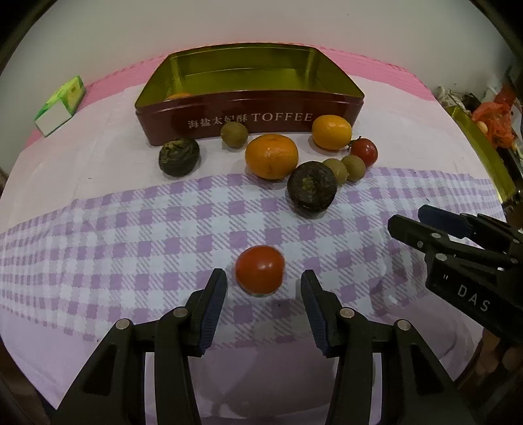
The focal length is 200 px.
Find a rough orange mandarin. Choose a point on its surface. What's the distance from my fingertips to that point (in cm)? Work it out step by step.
Where the fingertips would meet: pixel (261, 273), depth ≈ 13.1 cm
Rough orange mandarin: pixel (272, 156), depth ≈ 14.0 cm
Ahead = object depth - fingertip depth = 14.0 - 13.1 = 0.9 cm
Right of the fingertips ≈ 0.8 cm
Down from the fingertips ≈ -8.1 cm
Straight-line distance = √(ahead² + right² + down²) = √(0.9² + 0.8² + (-8.1)²) = 8.2 cm
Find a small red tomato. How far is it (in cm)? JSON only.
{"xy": [260, 270], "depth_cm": 11.0}
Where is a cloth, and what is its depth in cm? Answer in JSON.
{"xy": [135, 228], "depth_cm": 14.2}
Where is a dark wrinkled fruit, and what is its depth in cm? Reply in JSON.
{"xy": [311, 190], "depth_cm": 14.1}
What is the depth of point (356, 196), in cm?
16.5
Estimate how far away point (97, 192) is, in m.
0.15
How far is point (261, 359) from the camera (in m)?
0.11
